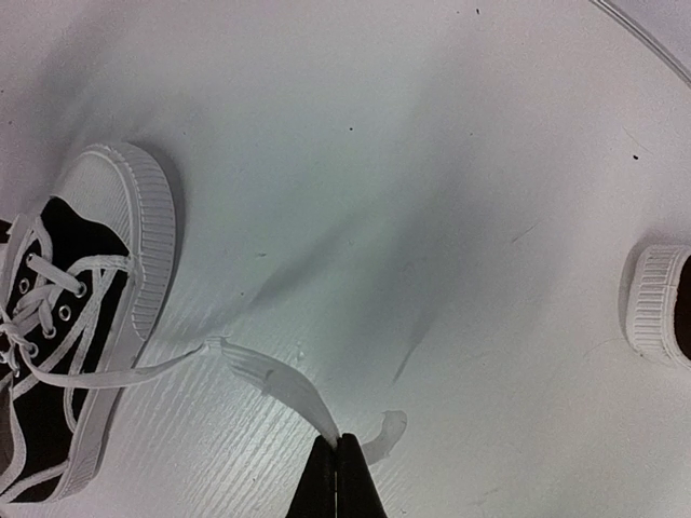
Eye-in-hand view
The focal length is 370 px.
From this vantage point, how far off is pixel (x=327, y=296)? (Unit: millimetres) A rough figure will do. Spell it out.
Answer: two hundred one millimetres
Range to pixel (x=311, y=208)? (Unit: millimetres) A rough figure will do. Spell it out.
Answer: two hundred six millimetres
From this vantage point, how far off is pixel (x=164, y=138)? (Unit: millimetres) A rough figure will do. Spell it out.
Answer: two hundred fifteen millimetres
